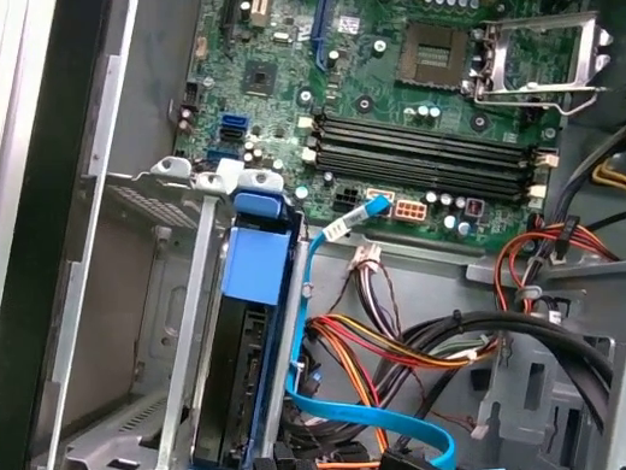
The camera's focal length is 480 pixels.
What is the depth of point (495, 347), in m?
0.267
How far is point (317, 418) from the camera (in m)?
0.263
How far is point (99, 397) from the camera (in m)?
0.258
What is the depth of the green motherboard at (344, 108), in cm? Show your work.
True size ≈ 24.1 cm
Opposite edges: (185, 93), (558, 129)
Apparent size = sqrt((558 - 185)^2 + (129 - 93)^2) = 375 px
Depth = focal length * true size / apparent size = 480 * 24.1 / 375 = 30.8 cm
